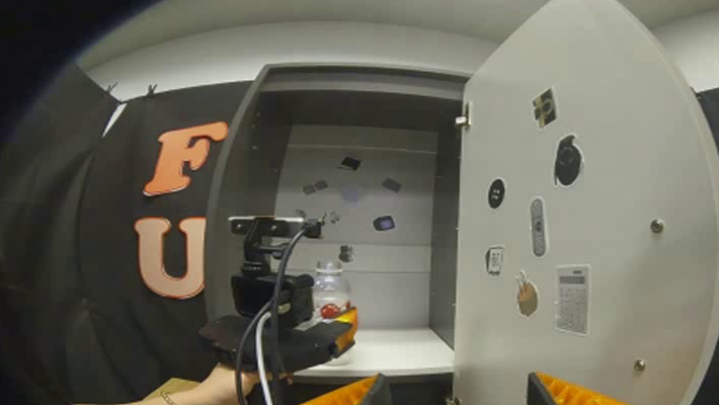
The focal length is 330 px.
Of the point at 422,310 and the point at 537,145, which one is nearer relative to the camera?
the point at 537,145

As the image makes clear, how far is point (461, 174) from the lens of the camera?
0.497 metres

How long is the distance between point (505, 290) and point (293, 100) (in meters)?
0.589

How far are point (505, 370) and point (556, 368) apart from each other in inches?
4.02

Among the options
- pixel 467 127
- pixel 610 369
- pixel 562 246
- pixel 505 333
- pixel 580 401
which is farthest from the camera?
pixel 467 127

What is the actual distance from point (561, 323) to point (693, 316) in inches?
4.67

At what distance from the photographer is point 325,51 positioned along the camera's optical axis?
1.157 meters

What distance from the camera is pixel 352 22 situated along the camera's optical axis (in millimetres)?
1199

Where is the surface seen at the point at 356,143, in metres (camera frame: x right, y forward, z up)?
(-0.014, 0.925, 0.194)

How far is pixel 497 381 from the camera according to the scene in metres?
0.281

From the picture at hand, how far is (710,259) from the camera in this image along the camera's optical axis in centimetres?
7.4

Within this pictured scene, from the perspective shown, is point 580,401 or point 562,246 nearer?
point 580,401

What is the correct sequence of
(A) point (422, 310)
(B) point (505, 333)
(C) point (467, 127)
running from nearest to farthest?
(B) point (505, 333)
(C) point (467, 127)
(A) point (422, 310)

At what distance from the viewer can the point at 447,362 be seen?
0.471 metres

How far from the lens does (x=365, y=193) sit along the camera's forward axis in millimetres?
888

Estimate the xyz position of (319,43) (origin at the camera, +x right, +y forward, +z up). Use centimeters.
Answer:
(-21.3, 116.5, 73.2)

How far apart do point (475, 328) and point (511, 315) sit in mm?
119

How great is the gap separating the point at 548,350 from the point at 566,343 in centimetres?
2.8

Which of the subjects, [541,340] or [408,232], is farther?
[408,232]

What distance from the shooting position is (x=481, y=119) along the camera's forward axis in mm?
419

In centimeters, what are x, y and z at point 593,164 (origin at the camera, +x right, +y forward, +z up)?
(15.1, 17.2, 3.6)

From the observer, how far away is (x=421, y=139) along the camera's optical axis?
0.919m

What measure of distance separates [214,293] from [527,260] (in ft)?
1.510
